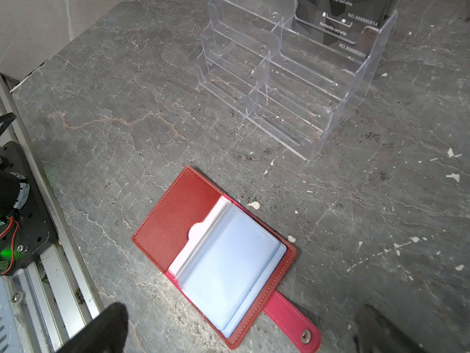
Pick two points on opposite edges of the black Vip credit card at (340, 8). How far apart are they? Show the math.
Physical span ≈ 8.1 cm
Opposite edges: (296, 8), (386, 8)
Span in the image = 386 - 296 = 90 px
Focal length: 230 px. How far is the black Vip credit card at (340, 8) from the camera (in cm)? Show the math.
Distance = focal length * physical span / span in the image = 230 * 8.1 / 90 = 20.7 cm
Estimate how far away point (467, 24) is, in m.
0.283
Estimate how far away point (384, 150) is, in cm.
25.1
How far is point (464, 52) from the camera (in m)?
0.270
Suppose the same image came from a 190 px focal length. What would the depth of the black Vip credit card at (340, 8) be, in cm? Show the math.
Distance = focal length * physical span / span in the image = 190 * 8.1 / 90 = 17.1 cm
